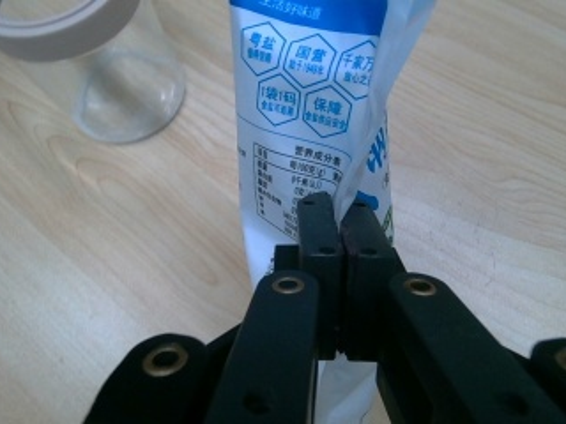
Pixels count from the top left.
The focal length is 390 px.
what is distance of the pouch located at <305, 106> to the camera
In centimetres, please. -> 10.6 cm
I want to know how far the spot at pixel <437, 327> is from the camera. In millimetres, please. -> 61 mm
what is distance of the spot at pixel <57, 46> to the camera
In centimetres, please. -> 17.6 cm
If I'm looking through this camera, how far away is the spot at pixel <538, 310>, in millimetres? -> 198 mm
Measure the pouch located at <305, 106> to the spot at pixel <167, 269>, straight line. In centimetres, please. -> 15.0 cm
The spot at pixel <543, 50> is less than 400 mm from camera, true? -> yes
